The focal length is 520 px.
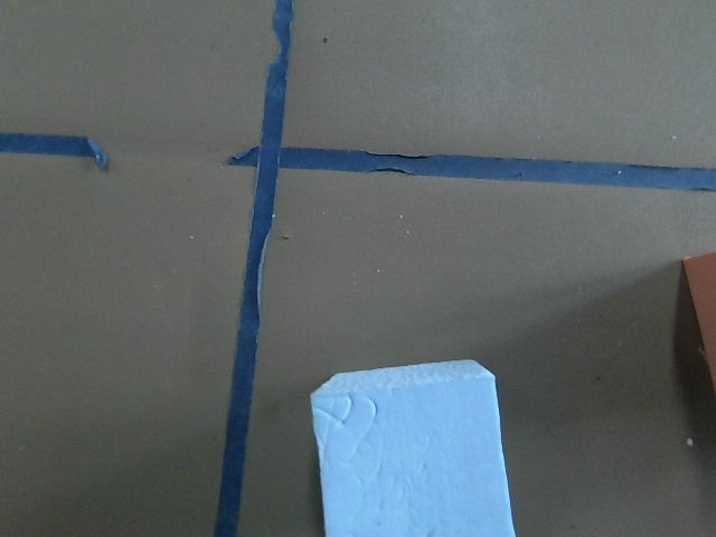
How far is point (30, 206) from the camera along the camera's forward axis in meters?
0.25

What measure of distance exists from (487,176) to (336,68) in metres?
0.09

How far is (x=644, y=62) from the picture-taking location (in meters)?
0.23

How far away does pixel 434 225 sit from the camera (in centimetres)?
22.8

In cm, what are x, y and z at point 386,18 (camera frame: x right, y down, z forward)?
(1.3, -11.5, 24.0)

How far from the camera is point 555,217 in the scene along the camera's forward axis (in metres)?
0.22

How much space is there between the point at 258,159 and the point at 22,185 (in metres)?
0.12

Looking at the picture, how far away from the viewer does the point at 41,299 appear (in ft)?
0.80

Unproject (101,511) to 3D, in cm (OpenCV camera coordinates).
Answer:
(-11.5, 11.0, 23.0)

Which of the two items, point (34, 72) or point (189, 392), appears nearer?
point (189, 392)

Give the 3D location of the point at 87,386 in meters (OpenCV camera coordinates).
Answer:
(-0.124, 0.055, 0.237)

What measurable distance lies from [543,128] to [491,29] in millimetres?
51

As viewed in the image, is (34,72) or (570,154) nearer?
(570,154)

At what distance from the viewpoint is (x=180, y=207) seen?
9.48 inches

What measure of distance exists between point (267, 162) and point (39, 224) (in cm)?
11.5

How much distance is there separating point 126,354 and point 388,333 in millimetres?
120

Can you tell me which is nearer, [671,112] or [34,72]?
[671,112]

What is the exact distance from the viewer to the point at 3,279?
0.25 meters

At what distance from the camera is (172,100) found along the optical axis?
24.6cm

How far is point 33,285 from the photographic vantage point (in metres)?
0.24

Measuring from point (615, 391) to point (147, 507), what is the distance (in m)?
0.21
